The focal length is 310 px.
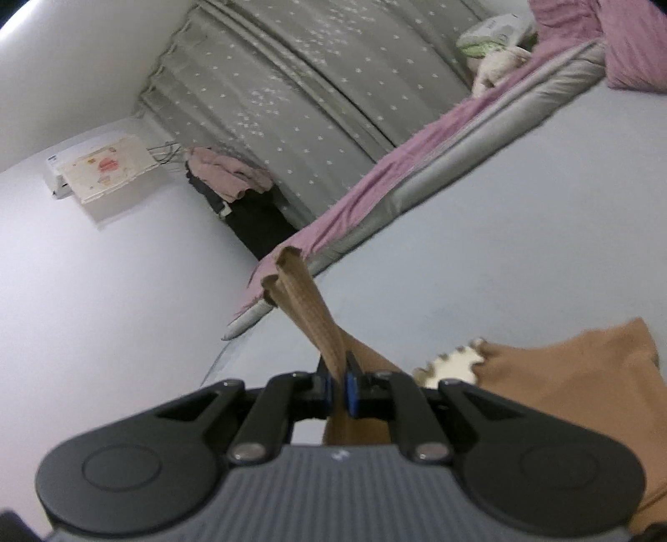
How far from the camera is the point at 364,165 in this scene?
2169 millimetres

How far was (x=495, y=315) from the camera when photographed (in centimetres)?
31.7

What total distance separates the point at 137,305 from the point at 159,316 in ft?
0.580

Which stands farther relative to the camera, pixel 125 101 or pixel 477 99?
pixel 125 101

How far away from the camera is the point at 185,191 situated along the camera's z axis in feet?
8.023

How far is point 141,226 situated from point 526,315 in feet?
8.141

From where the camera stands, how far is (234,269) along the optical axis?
2448mm

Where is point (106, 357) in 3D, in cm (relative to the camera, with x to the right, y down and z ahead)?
(-140.9, 43.8, 144.2)

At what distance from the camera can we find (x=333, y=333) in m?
0.125

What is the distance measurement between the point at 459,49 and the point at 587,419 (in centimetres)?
220.0

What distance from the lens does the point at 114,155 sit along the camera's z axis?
182.4 centimetres

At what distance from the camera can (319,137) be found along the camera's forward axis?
2129 mm

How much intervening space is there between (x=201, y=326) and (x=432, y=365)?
2.012 m

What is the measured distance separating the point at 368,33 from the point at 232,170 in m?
1.533

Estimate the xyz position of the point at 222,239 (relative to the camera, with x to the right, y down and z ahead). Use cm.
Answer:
(-99.9, -38.8, 249.8)

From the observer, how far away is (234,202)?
2.367 metres

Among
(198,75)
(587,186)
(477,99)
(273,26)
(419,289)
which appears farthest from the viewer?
(198,75)

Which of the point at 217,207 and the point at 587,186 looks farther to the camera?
the point at 217,207

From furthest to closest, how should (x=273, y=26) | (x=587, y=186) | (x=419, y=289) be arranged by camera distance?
(x=273, y=26), (x=419, y=289), (x=587, y=186)

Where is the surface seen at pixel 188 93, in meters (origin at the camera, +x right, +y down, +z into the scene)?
(-1.359, -1.727, 2.143)

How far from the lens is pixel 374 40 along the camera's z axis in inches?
63.82

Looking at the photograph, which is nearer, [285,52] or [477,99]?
[477,99]

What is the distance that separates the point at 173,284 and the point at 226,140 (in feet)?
4.345
